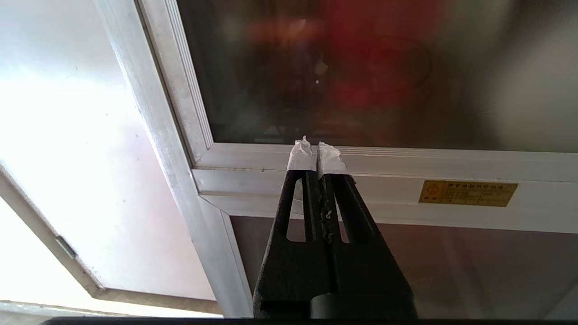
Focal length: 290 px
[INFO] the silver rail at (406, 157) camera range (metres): 0.31
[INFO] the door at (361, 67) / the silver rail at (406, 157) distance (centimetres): 11
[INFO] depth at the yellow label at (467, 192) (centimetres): 32
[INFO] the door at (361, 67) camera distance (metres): 0.28
